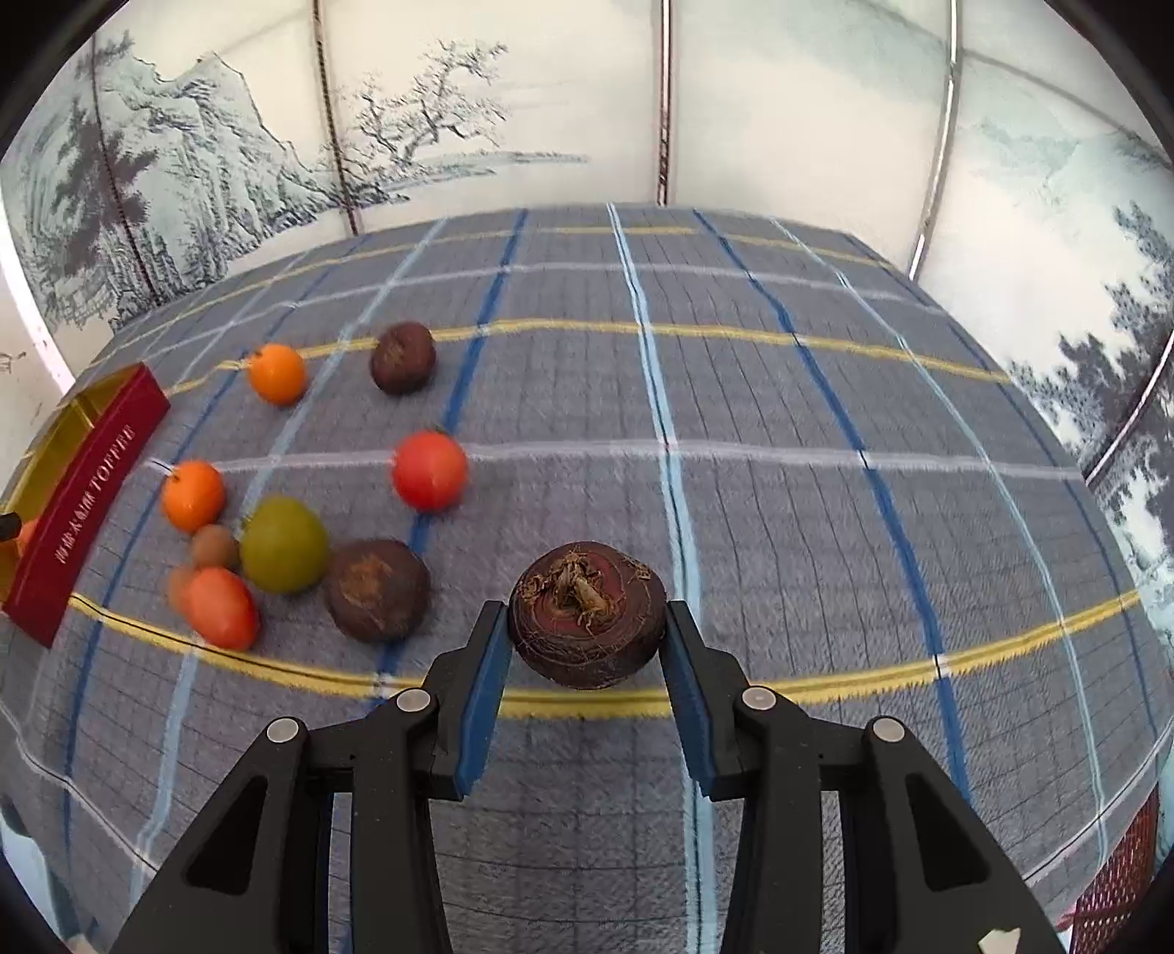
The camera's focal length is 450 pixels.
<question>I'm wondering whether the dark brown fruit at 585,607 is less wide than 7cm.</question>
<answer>Yes</answer>
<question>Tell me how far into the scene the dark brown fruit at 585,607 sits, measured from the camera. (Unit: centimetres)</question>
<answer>About 11cm</answer>
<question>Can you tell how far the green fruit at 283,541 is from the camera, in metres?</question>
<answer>About 0.14m</answer>
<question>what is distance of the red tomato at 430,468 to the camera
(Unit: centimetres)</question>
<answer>About 17cm</answer>
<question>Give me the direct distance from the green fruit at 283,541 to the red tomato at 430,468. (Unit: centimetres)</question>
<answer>About 6cm</answer>
